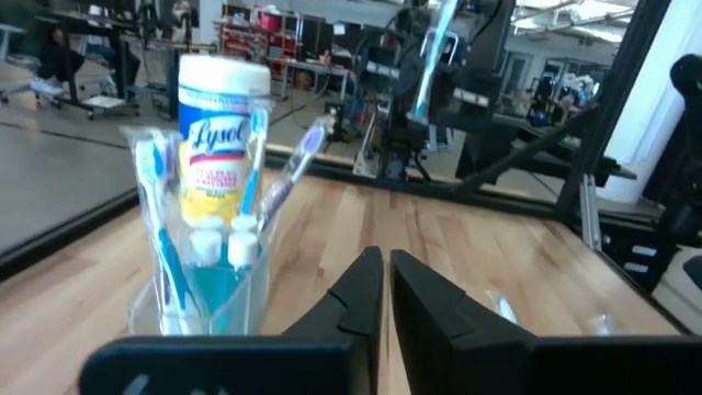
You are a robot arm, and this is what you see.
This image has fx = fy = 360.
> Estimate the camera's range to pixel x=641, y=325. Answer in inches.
Approximately 17.9 inches.
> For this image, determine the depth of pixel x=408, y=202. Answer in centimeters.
That's 73.7 centimeters.
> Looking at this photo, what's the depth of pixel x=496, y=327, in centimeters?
Pixel x=496, y=327 sits about 6.1 centimeters away.
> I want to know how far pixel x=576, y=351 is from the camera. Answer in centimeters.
I'd estimate 3.5 centimeters.
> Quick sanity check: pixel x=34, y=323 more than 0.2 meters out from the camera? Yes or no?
yes
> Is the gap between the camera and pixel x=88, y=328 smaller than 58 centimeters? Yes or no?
yes
